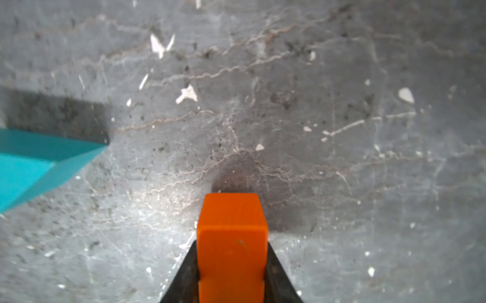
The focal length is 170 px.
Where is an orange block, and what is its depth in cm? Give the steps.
Pixel: (231, 242)
Edges: (197, 248), (267, 248)
Size in the image = 267 - 197 = 70 px
True size ~ 3.0 cm
Depth = focal length * true size / size in the image = 170 * 3.0 / 70 = 7.3 cm
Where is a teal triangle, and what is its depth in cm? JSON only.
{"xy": [41, 160], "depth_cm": 6.6}
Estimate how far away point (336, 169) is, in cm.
9.6
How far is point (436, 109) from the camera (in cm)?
8.7
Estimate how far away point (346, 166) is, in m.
0.10
